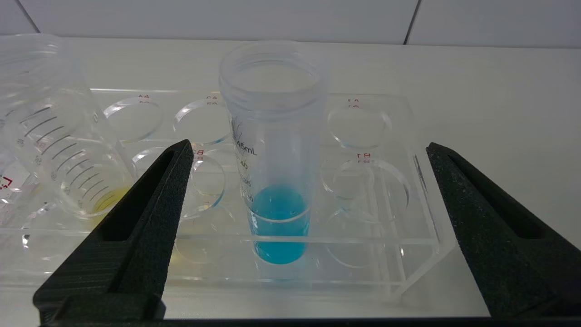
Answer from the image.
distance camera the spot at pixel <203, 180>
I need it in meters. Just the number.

0.204

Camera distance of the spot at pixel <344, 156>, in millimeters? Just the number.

221

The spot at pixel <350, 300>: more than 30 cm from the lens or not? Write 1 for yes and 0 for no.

0

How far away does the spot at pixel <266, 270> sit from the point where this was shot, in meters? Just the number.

0.167

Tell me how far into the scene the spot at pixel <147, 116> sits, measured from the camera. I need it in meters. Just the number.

0.244

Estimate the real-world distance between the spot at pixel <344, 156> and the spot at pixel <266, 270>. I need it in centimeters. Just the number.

10.1

